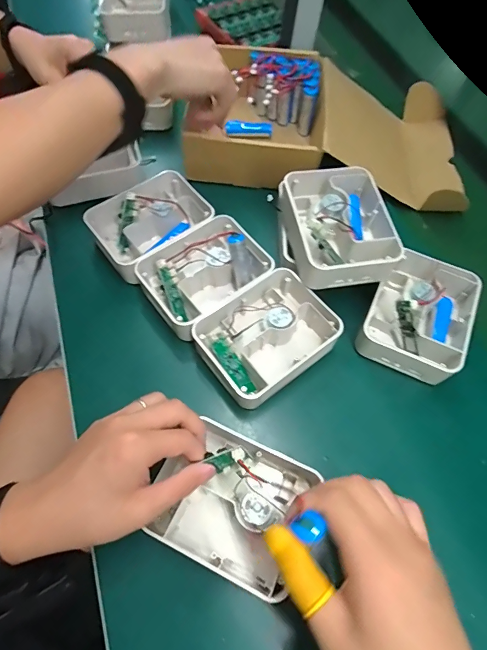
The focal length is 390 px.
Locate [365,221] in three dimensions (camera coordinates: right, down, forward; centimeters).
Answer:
(13.6, -11.5, 43.7)

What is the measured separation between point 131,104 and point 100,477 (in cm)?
32.5

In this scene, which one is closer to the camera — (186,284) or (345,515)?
(345,515)

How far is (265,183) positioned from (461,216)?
0.274 metres

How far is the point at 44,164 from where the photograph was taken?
31.5 cm

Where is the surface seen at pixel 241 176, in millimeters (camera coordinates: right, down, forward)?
(-2, -192, 508)

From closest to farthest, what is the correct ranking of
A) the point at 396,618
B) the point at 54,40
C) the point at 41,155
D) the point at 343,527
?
the point at 396,618 → the point at 343,527 → the point at 41,155 → the point at 54,40

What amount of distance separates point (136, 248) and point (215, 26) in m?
0.467

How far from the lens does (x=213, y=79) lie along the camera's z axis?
1.377 ft

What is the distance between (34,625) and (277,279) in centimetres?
44.0

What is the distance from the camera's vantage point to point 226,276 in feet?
1.472

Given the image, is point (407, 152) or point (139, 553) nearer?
point (139, 553)

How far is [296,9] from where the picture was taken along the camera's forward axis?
556mm

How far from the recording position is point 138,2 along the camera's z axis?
61.6 centimetres

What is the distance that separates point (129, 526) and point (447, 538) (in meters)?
0.288

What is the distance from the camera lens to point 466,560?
346 millimetres

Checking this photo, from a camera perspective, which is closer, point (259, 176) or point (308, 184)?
point (308, 184)

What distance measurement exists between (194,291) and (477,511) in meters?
0.354

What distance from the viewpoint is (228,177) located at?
514 millimetres

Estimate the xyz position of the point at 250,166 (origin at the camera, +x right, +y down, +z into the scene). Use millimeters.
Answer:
(9, -199, 492)

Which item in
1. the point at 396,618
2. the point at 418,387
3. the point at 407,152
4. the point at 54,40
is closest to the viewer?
the point at 396,618

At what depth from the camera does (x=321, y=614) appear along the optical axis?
0.209 metres

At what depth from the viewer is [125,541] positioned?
0.333 m
